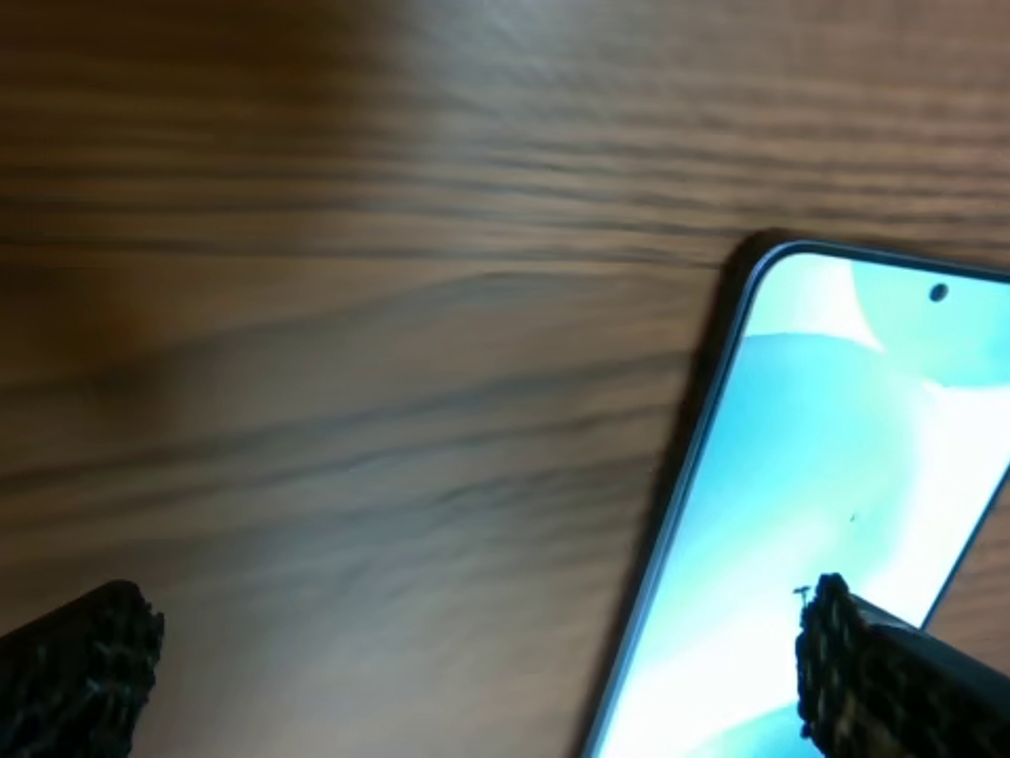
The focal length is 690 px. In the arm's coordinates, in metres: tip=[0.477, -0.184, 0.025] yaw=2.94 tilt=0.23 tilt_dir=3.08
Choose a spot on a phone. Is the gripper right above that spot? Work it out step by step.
Phone: pixel (897, 354)
Where the gripper would land: (436, 481)
Offset right in the picture ≈ 0.085 m
Offset up in the picture ≈ 0.023 m
Picture right, in the arm's axes = (cos(yaw), sin(yaw)) = (cos(2.94), sin(2.94)) = (-0.980, 0.200)
Picture up, in the arm's axes = (-sin(yaw), cos(yaw)) = (-0.200, -0.980)
Move = offset right × picture right + offset up × picture up = 0.085 × (-0.980, 0.200) + 0.023 × (-0.200, -0.980) = (-0.088, -0.006) m
Target = tip + move = (0.477, -0.184) + (-0.088, -0.006) = (0.389, -0.190) m
Distance to move = √((-0.088)² + (-0.006)²) = 0.088 m
Lined up (within 0.02 m)? 0.088 ≥ 0.02, so no
